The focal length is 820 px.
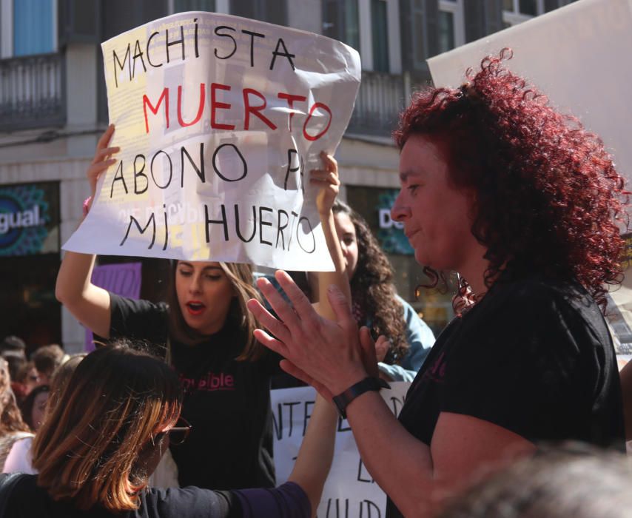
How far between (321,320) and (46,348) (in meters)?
5.02

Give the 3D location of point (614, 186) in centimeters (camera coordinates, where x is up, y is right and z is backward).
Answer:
(14, 59, -162)

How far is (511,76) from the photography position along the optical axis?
1603mm

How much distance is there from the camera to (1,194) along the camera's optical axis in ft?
35.3

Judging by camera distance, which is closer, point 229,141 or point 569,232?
point 569,232

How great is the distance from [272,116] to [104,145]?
52 centimetres

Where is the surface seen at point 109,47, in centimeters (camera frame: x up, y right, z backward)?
(60, -59, -236)

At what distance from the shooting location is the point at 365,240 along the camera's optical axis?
3.18 meters

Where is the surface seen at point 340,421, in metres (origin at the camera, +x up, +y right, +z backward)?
(-0.52, 0.08, -2.65)

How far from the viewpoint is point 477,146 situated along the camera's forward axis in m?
1.48

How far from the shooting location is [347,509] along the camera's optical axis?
2625 millimetres

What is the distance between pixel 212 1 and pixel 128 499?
1056 cm

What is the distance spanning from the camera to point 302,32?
86.7 inches

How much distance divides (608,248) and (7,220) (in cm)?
1030

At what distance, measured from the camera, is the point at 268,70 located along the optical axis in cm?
220

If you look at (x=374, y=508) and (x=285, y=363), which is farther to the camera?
(x=374, y=508)

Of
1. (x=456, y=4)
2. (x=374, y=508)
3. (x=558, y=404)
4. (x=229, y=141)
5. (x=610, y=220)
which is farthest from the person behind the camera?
(x=456, y=4)

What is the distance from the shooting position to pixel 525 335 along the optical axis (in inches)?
49.4

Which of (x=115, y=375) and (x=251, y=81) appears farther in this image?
(x=251, y=81)

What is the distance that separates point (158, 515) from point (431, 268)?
0.74 m

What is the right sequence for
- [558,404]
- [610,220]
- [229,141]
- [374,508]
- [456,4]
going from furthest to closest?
1. [456,4]
2. [374,508]
3. [229,141]
4. [610,220]
5. [558,404]

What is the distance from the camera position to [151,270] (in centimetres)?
836

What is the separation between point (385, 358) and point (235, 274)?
584mm
